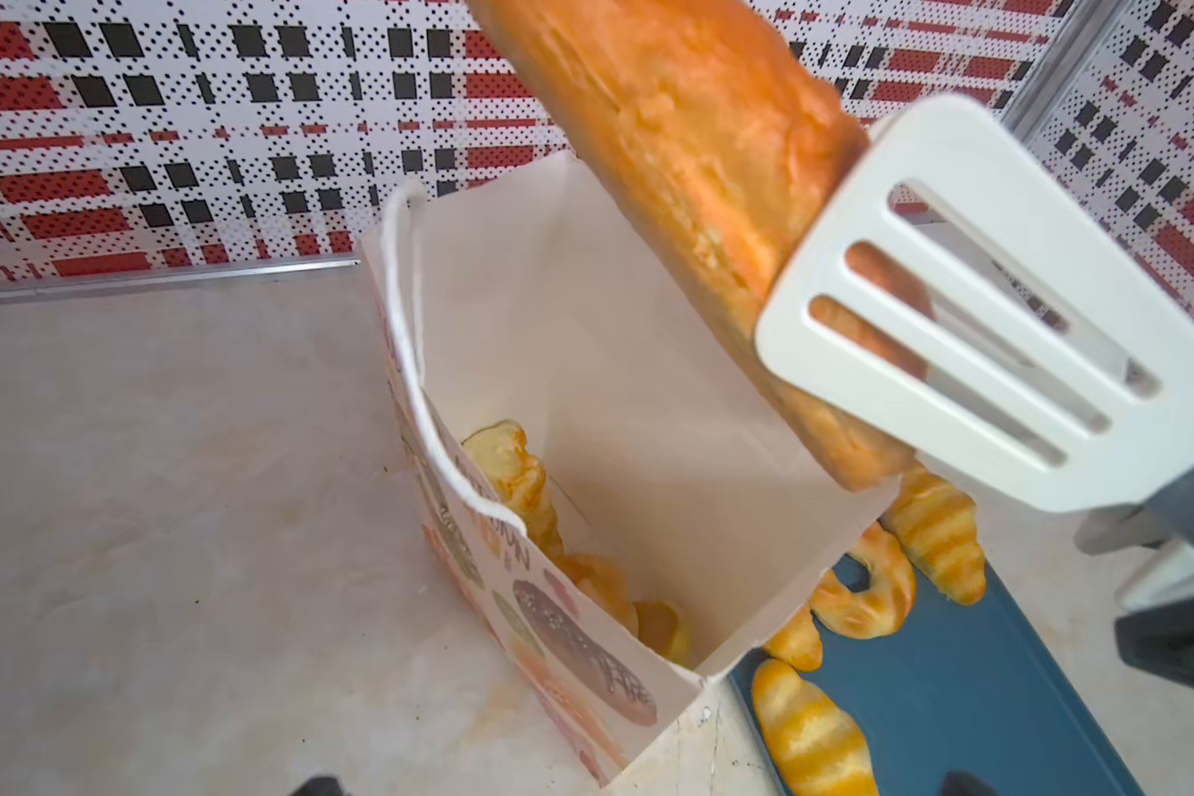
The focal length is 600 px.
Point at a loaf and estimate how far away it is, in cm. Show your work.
Pixel: (720, 145)
Edge pixels: (643, 238), (835, 92)
Span in pixels = sqrt((835 - 643)**2 + (238 - 92)**2) = 241 px
Physical span ~ 4.4 cm
Depth = focal length * physical span / span in pixels = 600 * 4.4 / 241 = 11.0 cm
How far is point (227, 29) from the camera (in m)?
0.443
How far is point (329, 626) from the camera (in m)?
0.411
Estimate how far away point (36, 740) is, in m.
0.348
